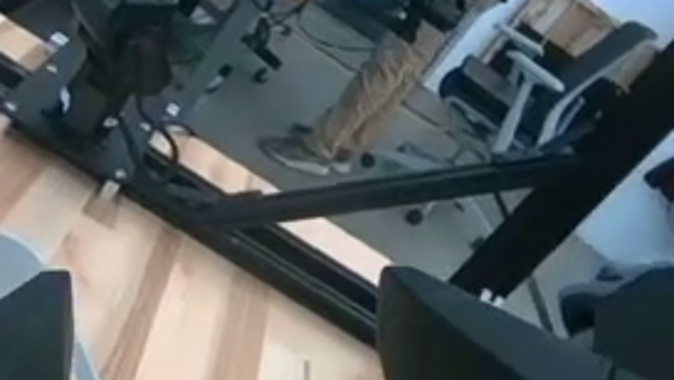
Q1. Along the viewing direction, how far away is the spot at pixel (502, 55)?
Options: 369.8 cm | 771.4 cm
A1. 369.8 cm

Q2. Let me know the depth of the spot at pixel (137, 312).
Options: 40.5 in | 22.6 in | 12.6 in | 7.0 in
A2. 22.6 in

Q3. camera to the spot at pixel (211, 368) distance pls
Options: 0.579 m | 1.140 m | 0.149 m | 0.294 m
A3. 0.579 m

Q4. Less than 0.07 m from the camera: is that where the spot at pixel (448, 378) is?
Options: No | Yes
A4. No

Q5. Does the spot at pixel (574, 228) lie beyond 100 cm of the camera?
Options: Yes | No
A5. No

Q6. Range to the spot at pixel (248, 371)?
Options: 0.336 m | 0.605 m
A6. 0.605 m

